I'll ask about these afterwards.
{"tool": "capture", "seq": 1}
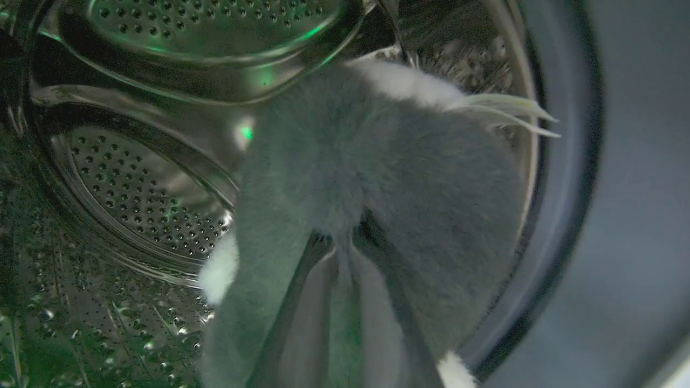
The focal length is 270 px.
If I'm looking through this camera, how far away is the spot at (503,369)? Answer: approximately 6.2 in
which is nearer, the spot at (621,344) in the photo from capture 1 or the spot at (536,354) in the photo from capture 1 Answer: the spot at (621,344) in the photo from capture 1
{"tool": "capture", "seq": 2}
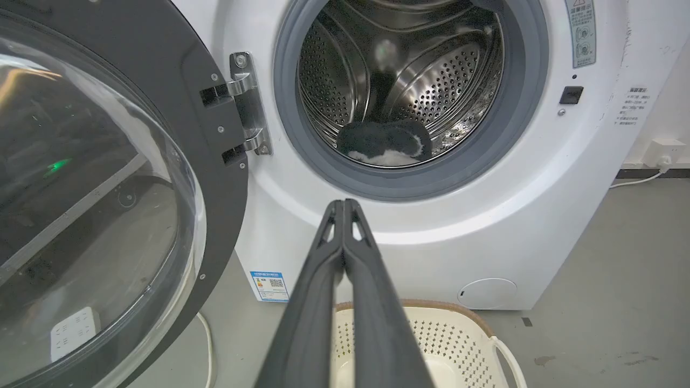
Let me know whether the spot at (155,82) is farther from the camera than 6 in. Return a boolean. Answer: true
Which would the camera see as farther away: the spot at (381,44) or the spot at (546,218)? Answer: the spot at (381,44)
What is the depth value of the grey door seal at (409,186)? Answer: approximately 16.7 in
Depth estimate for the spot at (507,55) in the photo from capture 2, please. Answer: approximately 13.0 in
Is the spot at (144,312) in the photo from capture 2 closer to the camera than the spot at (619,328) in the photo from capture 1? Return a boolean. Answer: false
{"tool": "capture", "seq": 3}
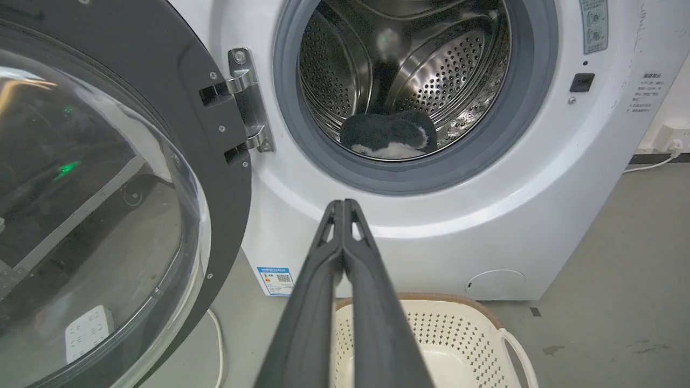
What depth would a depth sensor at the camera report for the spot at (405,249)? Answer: approximately 18.7 in
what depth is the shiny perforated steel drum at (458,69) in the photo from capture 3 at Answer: approximately 24.5 in
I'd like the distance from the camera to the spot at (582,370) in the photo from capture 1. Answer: approximately 4.8 in
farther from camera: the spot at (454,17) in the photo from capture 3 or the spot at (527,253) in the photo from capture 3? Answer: the spot at (454,17) in the photo from capture 3
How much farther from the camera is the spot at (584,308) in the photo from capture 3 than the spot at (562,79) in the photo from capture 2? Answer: 9.5 in
